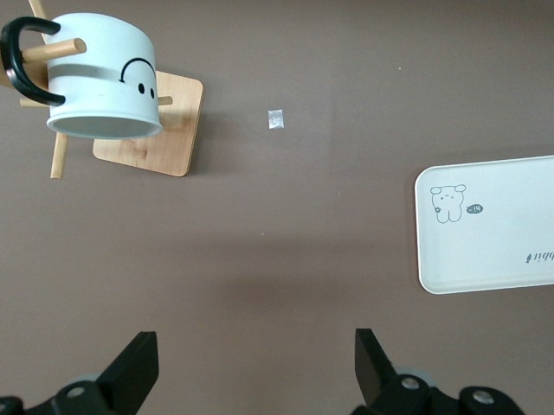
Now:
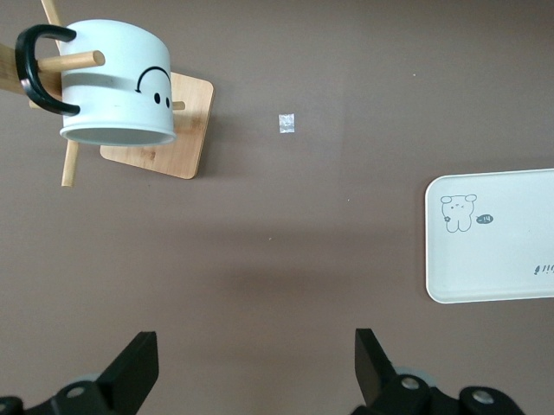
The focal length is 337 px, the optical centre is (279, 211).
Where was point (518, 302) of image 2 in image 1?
[511, 291]
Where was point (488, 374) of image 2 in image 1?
[484, 365]
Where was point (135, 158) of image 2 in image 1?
[127, 157]
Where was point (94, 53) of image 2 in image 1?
[75, 40]
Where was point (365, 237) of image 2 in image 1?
[357, 230]
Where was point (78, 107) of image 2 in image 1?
[63, 97]
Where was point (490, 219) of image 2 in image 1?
[480, 208]
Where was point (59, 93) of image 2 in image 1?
[45, 85]
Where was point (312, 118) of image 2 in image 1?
[301, 114]
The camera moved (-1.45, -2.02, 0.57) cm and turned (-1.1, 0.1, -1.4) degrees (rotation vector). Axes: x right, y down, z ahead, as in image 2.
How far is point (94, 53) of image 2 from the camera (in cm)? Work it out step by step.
In image 1: (75, 40)
Lens distortion: small
Corrected for the turn = (75, 40) rotated by (1.1, -0.1, 1.4) degrees = (76, 27)
Parallax in y = 27 - 53 = -26 px
Pixels from centre = 27 - 211 = -184 px
Depth = (focal length · move down - pixels from centre · move ahead) / parallax = (337 · (-2.02) - (-184) · 0.57) / (-26) = (-680.74 - (-104.88)) / (-26) = -575.86 / (-26) = 22.1 cm
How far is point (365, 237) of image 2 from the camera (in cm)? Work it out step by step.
In image 1: (357, 230)
Lens distortion: small
Corrected for the turn = (357, 230) rotated by (1.1, -0.1, 1.4) degrees = (356, 225)
Parallax in y = 225 - 237 = -12 px
Pixels from centre = 225 - 211 = 14 px
Depth = (focal length · move down - pixels from centre · move ahead) / parallax = (337 · (-2.02) - 14 · 0.57) / (-12) = (-680.74 - 7.98) / (-12) = -688.72 / (-12) = 57.4 cm
